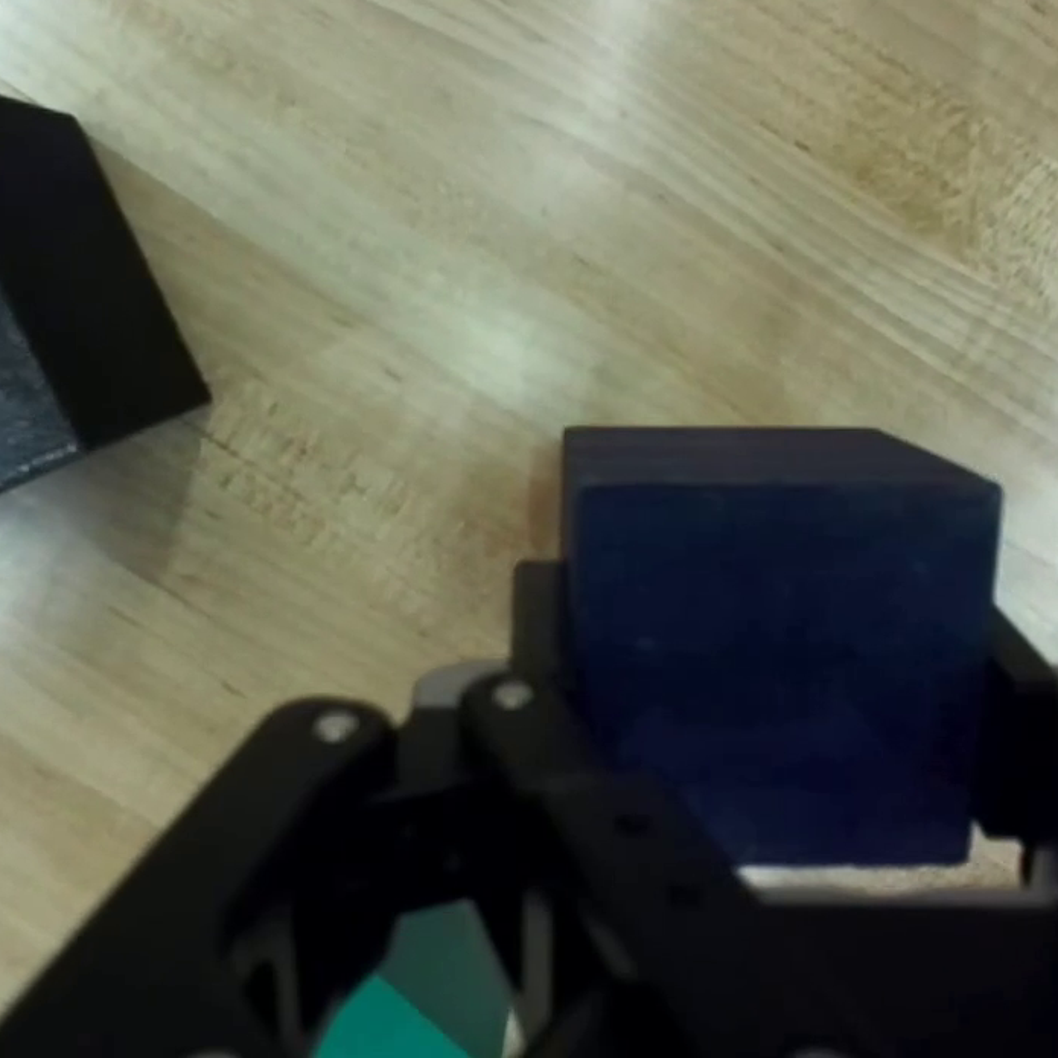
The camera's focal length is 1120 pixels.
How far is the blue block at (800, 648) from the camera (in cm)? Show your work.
Actual size ≈ 5.4 cm
Opposite edges: (561, 645), (993, 652)
Size in pixels = √((993 - 561)² + (652 - 645)²) = 432 px
Distance from the camera = focal length × actual size / size in pixels = 1120 × 5.4 / 432 = 14.0 cm
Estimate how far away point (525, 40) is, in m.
0.237
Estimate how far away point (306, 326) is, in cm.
25.3
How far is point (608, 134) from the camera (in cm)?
24.0
